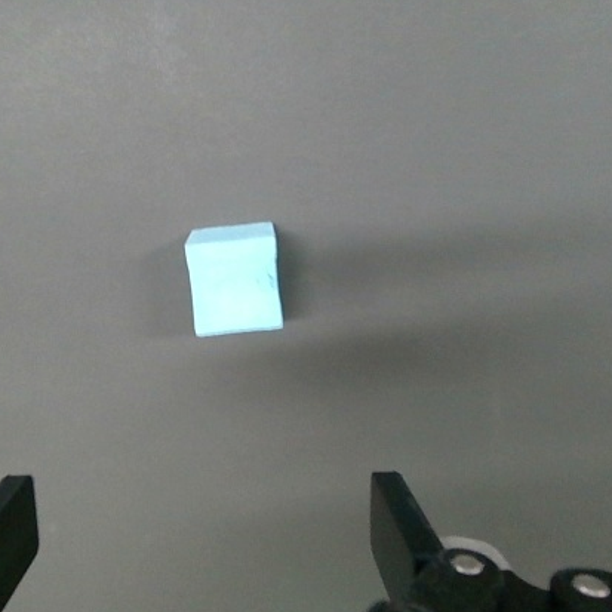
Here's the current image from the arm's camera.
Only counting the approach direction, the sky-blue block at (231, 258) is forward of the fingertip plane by 20.7 centimetres.
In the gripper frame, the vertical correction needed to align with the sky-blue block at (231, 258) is 6.7 centimetres up.
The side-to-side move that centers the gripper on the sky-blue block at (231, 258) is 0.4 centimetres to the right.
